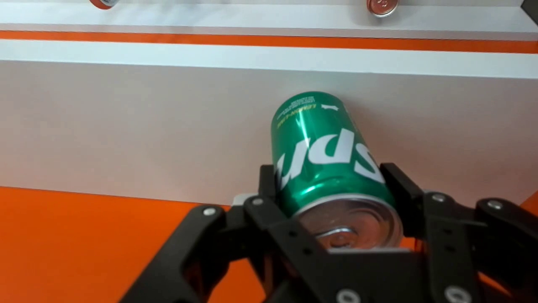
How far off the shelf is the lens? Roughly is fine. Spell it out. seventeen centimetres
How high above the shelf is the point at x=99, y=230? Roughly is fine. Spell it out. four centimetres
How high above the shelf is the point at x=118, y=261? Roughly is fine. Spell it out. eight centimetres
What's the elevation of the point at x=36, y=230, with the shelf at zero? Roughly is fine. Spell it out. five centimetres
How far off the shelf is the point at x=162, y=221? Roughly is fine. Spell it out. three centimetres
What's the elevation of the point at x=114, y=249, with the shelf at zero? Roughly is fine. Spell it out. six centimetres
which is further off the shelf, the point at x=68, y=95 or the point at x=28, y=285 the point at x=28, y=285
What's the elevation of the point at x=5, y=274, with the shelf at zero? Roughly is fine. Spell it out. ten centimetres
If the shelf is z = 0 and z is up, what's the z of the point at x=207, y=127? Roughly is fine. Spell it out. zero centimetres
